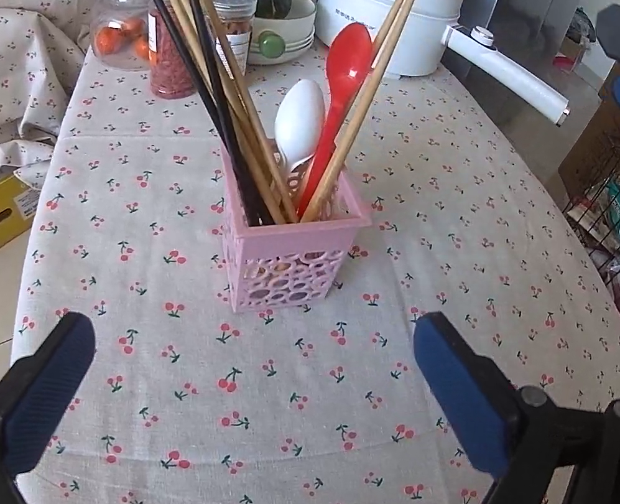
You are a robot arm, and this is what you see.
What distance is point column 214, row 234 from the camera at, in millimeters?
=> 305 millimeters
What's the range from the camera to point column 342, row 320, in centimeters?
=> 28.5 centimeters
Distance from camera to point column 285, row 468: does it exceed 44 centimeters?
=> No
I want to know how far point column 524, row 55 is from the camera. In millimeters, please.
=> 801 millimeters
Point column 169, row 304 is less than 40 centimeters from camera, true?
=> Yes
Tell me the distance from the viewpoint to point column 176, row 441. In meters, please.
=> 0.208 meters
